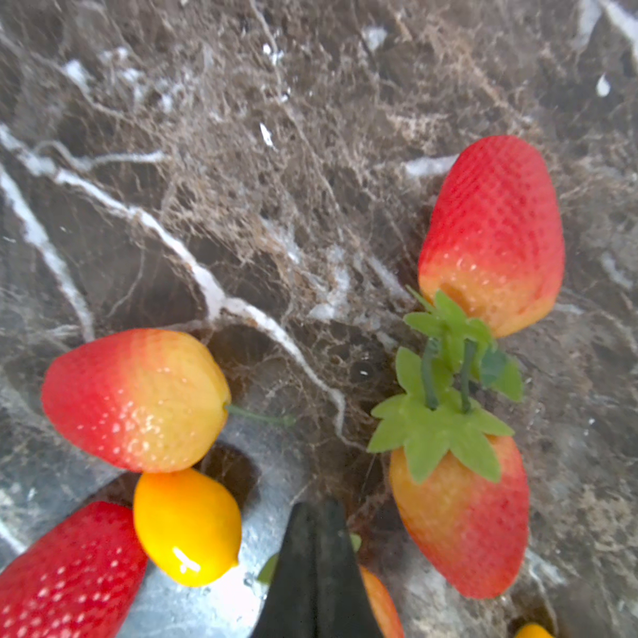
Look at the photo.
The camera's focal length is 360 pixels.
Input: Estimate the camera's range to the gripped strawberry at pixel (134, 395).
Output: I'd estimate 3.8 in.
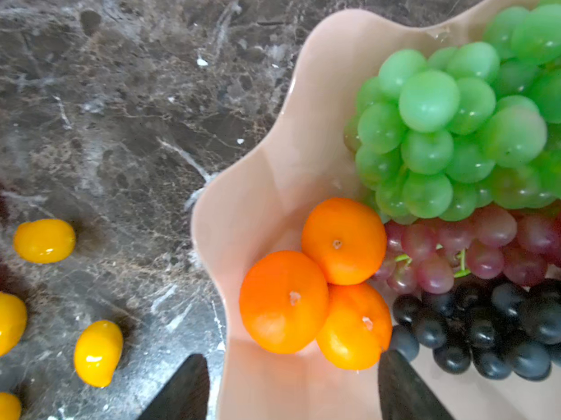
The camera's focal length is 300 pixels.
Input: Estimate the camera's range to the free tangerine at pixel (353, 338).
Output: I'd estimate 5.9 in.
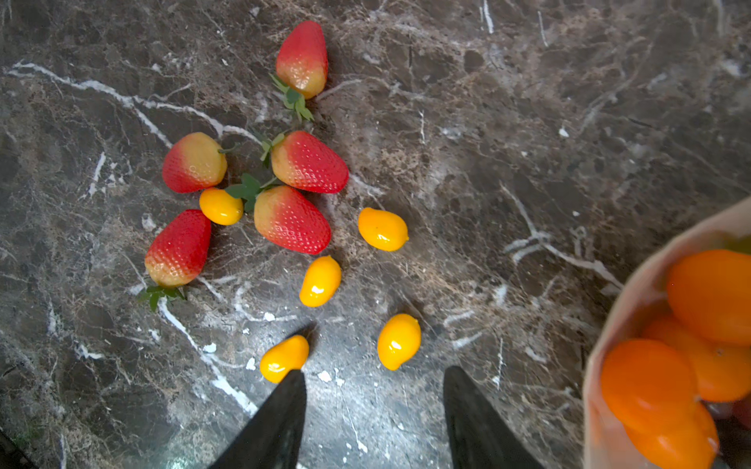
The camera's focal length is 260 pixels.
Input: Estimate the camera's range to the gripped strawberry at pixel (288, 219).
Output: I'd estimate 7.4 in.
